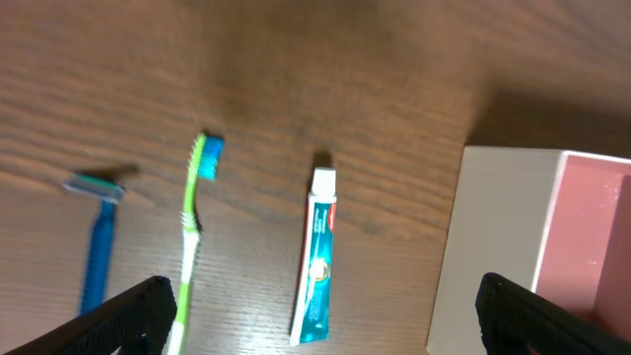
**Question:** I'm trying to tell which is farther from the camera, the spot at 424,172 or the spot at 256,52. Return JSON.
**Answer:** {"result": "spot at 424,172"}

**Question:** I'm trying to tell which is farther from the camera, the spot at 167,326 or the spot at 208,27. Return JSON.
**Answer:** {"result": "spot at 208,27"}

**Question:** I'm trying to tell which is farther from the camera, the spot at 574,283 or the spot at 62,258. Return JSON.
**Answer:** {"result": "spot at 574,283"}

